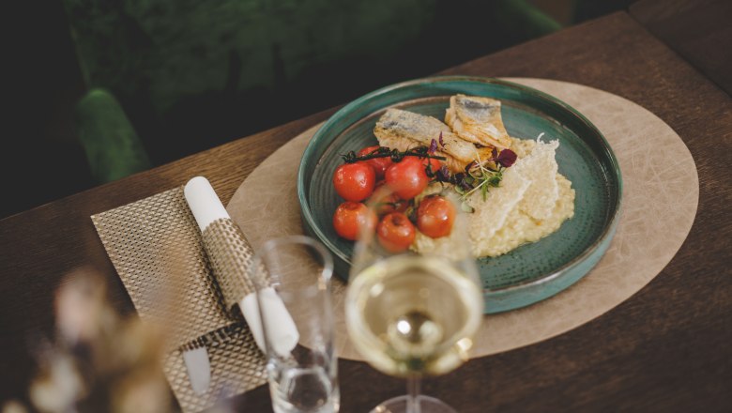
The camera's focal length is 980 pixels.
Query: Judging by depth only, is the rolled white napkin nearer to the viewer than the teal ceramic plate?
Result: Yes
Query: what is distance of the grilled fish fillet @ column 423, row 135 to the camera
Answer in meters.
Result: Approx. 0.871 m
Query: Less than 0.53 m between the lens and the round beige placemat?
Result: No
Query: which is deeper the spot at pixel column 117, row 338 or the spot at pixel column 143, row 50
Result: The spot at pixel column 143, row 50
Query: The rolled white napkin @ column 249, row 302 from the spot at pixel column 143, row 50, distance? Answer in meters.
Result: Approx. 0.482 m
Query: Range to the spot at pixel column 25, row 336? Answer in meters.
Result: Approx. 0.767 m
Query: Where along the depth axis is the microgreen garnish @ column 479, row 175, counting from the camera? Answer in meters.
Result: Approx. 0.839 m
Query: How much distance lies between the round beige placemat @ column 602, row 284 and the teal ceramic plate @ column 520, row 122, point to point? Answer in meters.
Result: Approx. 0.198 m
